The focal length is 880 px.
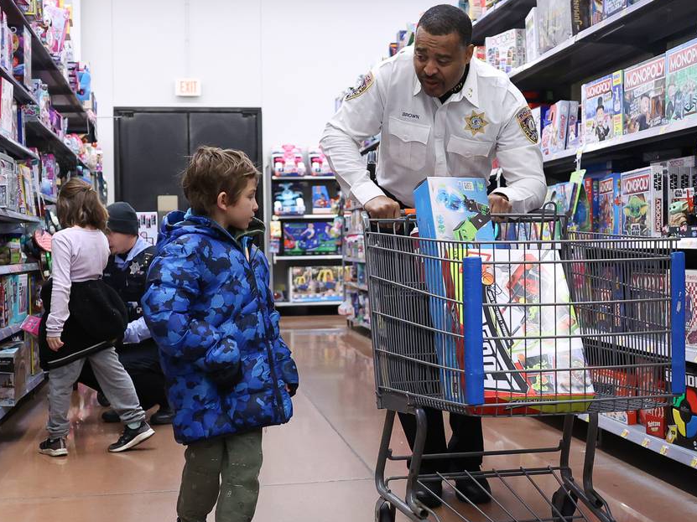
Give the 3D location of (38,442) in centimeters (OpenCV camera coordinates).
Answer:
(-150, 88, 428)

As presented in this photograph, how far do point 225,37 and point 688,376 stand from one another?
33.1 feet

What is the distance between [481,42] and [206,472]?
13.9 ft

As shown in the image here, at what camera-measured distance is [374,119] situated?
9.90 ft

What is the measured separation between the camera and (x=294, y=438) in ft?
14.1

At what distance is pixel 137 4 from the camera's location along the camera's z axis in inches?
473

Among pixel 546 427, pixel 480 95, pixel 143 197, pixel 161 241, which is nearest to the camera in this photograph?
pixel 161 241

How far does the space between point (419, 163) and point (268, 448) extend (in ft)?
5.73

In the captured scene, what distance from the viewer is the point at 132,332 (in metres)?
4.76

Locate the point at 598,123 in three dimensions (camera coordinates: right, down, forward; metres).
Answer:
(1.14, -0.63, 4.03)

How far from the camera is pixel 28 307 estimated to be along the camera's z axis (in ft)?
18.2

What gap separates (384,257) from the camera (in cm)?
243

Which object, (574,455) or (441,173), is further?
(574,455)

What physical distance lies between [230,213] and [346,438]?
210 centimetres

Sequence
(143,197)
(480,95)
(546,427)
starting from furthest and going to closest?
(143,197), (546,427), (480,95)

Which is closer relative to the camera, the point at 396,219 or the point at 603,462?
the point at 396,219

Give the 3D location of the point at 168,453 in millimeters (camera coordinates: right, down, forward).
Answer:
(-824, 884, 4019)

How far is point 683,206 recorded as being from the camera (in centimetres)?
333

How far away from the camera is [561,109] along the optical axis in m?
4.49

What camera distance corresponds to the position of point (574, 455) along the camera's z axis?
376 centimetres

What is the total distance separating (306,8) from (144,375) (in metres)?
8.57

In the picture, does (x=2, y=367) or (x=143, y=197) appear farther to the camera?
(x=143, y=197)

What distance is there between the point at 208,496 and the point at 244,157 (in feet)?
3.10
